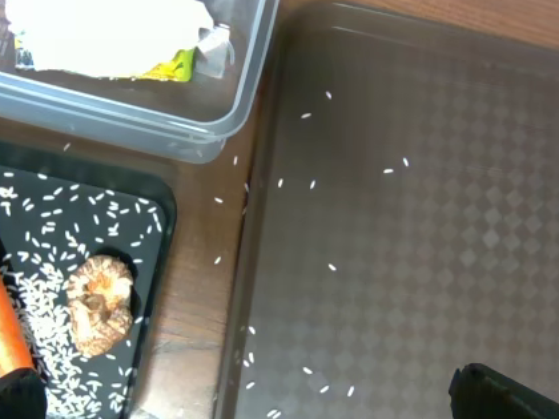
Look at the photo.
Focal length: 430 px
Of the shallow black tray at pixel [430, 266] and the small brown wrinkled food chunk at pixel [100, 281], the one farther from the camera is the shallow black tray.
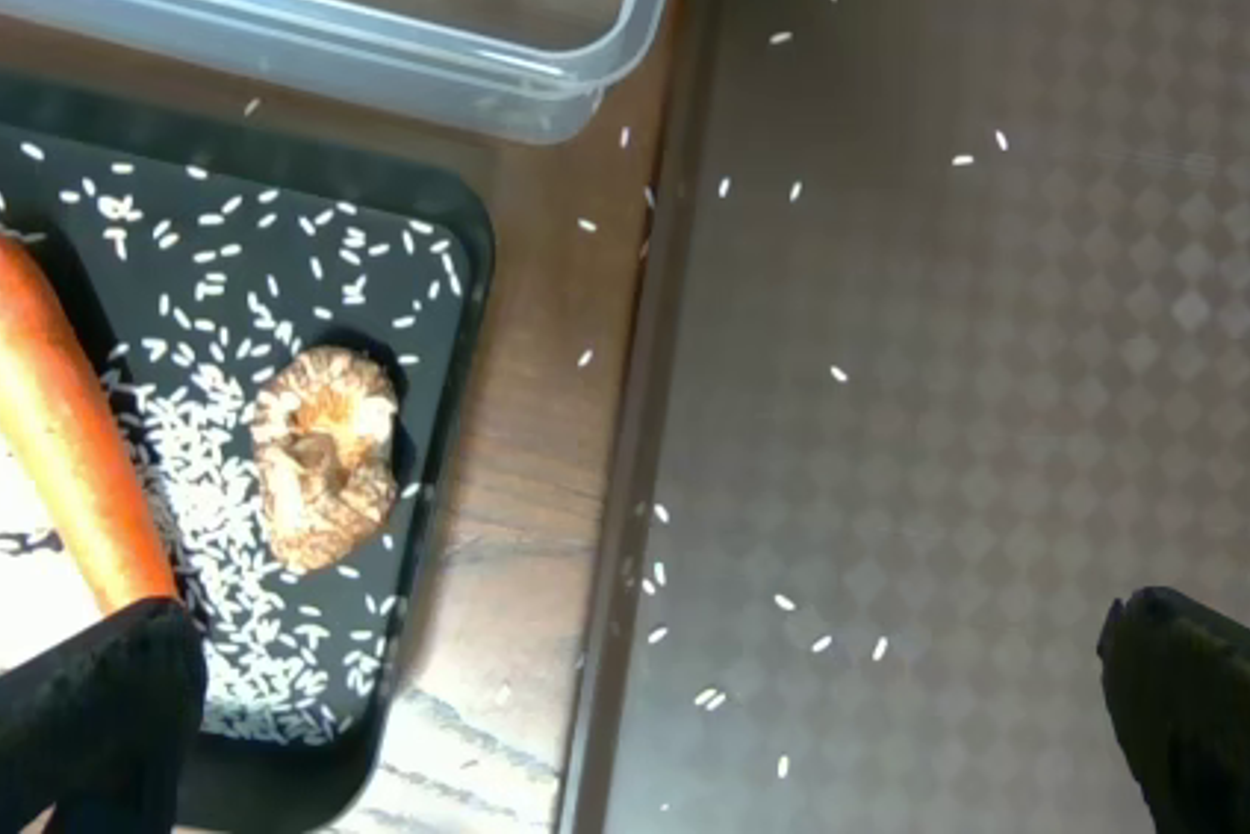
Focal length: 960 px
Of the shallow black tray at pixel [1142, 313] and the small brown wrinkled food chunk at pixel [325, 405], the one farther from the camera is the shallow black tray.
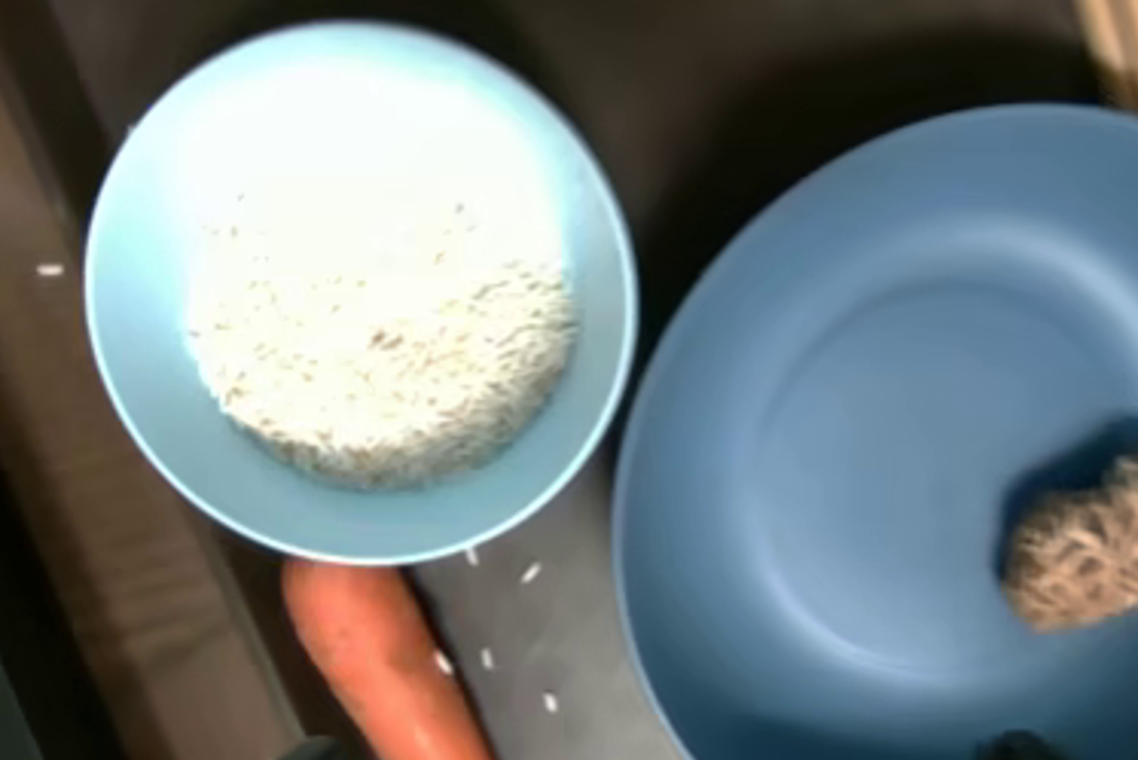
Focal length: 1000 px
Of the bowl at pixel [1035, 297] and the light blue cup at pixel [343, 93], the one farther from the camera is the bowl.
